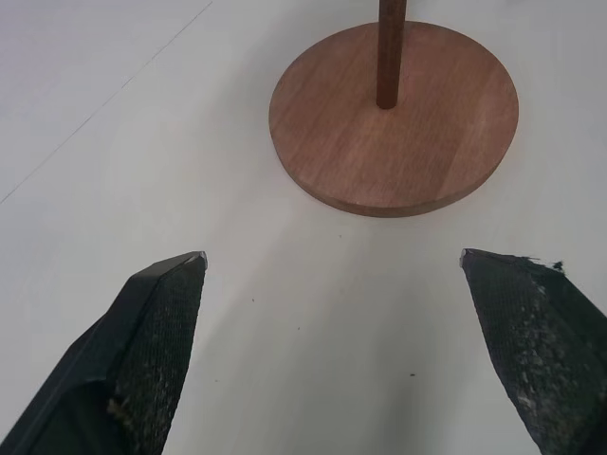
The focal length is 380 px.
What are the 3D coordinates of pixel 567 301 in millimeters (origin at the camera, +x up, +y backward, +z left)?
(-13, -67, -48)

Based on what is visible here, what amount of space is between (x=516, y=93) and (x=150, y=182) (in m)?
0.212

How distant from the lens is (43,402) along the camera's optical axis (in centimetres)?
5.5

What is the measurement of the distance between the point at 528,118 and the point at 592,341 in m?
0.186

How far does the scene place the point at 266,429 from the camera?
0.487ft

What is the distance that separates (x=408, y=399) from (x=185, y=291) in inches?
4.11

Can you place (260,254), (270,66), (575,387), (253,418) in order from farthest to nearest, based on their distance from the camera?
(270,66) → (260,254) → (253,418) → (575,387)

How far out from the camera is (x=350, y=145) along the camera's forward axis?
0.196 metres

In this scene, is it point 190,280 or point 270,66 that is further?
point 270,66

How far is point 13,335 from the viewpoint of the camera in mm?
196

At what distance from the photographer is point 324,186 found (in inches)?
7.38

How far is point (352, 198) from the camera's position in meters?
0.182

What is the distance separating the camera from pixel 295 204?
0.202m

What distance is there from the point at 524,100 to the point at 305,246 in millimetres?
153

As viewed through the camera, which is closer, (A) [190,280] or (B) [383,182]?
(A) [190,280]

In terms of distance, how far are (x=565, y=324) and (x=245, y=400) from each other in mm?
127

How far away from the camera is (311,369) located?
0.159m

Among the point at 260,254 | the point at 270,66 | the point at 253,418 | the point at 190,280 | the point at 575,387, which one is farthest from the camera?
the point at 270,66

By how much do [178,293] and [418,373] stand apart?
4.26 inches

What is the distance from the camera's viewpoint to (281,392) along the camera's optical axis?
6.11 inches

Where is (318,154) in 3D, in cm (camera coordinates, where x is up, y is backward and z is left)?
(4.0, -19.7, -0.8)

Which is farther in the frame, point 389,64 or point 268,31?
point 268,31

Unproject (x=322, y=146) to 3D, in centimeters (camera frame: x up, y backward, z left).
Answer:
(4.4, -19.9, -1.0)
